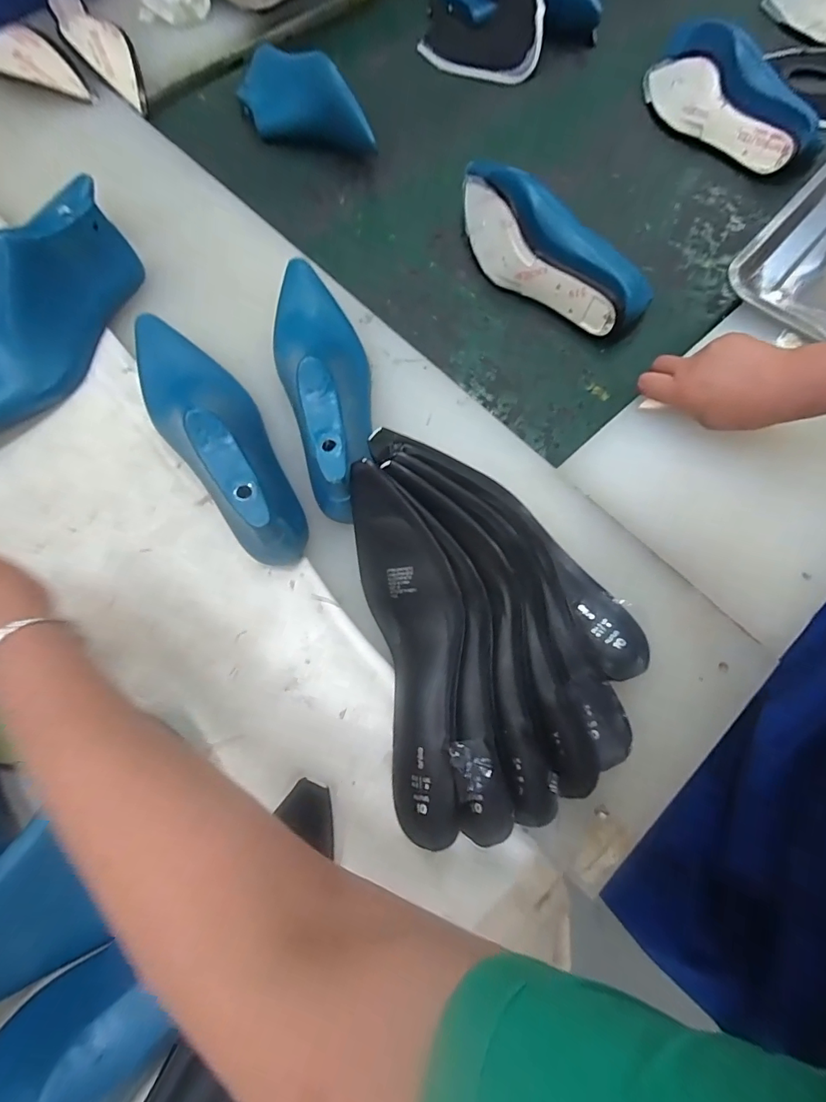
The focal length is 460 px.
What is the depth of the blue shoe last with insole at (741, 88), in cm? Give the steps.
Endpoints: (672, 36), (787, 166)
True size ≈ 24.8 cm
Apparent size = √((787 − 672)² + (166 − 36)²) = 174 px
Distance = focal length × true size / apparent size = 460 × 24.8 / 174 = 65.6 cm
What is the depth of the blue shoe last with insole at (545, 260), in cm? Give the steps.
Endpoints: (465, 172), (637, 324)
True size ≈ 27.4 cm
Apparent size = √((637 − 465)² + (324 − 172)²) = 230 px
Distance = focal length × true size / apparent size = 460 × 27.4 / 230 = 54.8 cm
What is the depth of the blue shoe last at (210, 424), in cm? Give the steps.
Endpoints: (135, 322), (303, 553)
True size ≈ 25.3 cm
Apparent size = √((303 − 135)² + (553 − 322)²) = 286 px
Distance = focal length × true size / apparent size = 460 × 25.3 / 286 = 40.7 cm
